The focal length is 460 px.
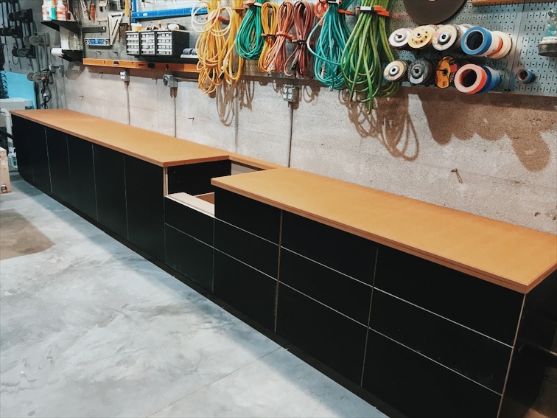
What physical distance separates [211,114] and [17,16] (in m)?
3.98

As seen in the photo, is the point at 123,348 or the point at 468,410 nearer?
the point at 468,410

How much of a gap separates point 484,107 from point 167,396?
6.19 ft

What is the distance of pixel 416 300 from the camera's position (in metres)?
1.70

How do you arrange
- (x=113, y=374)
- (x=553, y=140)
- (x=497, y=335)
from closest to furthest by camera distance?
(x=497, y=335), (x=553, y=140), (x=113, y=374)

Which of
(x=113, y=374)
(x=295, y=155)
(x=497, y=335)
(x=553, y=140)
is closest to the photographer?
(x=497, y=335)

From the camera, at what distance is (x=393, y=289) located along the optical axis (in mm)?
1771

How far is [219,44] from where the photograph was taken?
10.2ft

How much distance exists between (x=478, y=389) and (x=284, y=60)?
200cm

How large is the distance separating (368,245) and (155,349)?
1.27 metres

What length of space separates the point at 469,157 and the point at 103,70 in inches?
154

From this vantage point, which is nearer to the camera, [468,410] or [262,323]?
[468,410]

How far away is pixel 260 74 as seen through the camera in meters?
3.06

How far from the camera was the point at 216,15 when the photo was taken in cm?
305

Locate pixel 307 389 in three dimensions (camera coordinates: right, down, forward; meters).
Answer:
(0.13, 0.84, 2.15)

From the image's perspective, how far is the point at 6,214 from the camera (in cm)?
434

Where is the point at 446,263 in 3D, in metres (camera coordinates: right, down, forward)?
(0.57, 0.19, 1.58)

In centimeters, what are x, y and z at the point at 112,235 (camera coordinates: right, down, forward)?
(-140, 22, 392)

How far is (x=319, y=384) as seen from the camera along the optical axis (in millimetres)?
2193

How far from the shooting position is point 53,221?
4199 mm

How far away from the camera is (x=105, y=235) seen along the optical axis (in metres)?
3.93

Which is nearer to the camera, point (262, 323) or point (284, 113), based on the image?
point (262, 323)

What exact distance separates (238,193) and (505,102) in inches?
50.4
